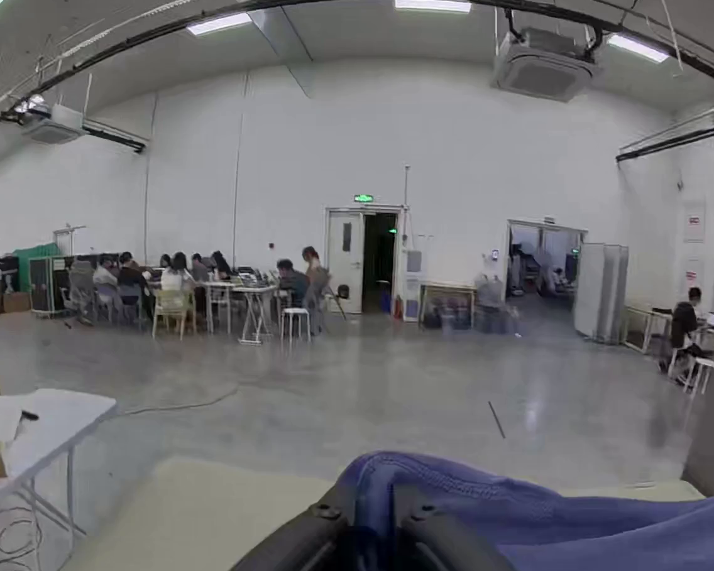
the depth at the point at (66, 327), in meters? It's 5.06 meters away.
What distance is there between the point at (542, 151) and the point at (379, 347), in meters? It comes to 5.27 meters.
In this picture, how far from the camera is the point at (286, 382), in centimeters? That's 331 centimeters.
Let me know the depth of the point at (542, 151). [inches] I'd say 253 inches.
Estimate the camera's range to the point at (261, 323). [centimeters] Close to 526 centimeters.
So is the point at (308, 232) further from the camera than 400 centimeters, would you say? yes
